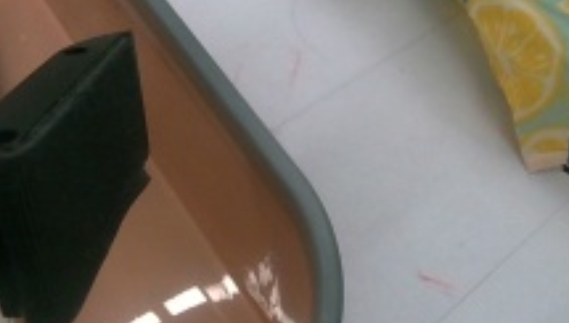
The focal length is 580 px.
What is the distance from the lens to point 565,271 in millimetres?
202

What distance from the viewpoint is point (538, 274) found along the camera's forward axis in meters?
0.20

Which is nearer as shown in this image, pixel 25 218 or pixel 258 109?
pixel 25 218

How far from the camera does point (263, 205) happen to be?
0.13m

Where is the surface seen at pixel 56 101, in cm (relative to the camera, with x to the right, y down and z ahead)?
(-3.2, -0.8, 8.2)

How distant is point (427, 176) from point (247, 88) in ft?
0.26

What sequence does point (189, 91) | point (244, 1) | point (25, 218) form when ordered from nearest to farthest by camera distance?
point (25, 218)
point (189, 91)
point (244, 1)

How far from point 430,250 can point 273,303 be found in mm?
61

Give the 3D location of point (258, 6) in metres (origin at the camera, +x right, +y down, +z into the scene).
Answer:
(-0.012, -0.070, 0.257)

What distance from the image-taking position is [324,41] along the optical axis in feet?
0.82

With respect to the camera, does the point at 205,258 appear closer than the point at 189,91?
No

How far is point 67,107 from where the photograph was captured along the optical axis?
0.08m

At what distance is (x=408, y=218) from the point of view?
210mm

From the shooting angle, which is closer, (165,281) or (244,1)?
(165,281)

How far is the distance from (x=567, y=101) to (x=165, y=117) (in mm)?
140

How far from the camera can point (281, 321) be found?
0.589ft

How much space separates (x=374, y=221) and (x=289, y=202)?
100mm

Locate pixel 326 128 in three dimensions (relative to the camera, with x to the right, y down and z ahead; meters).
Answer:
(0.017, -0.013, 0.227)

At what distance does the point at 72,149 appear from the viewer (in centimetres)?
8.3

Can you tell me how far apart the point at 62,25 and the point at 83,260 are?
0.18 metres

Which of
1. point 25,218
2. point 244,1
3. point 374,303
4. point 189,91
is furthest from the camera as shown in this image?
point 244,1

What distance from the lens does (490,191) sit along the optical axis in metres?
0.22

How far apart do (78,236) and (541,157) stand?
0.18 meters
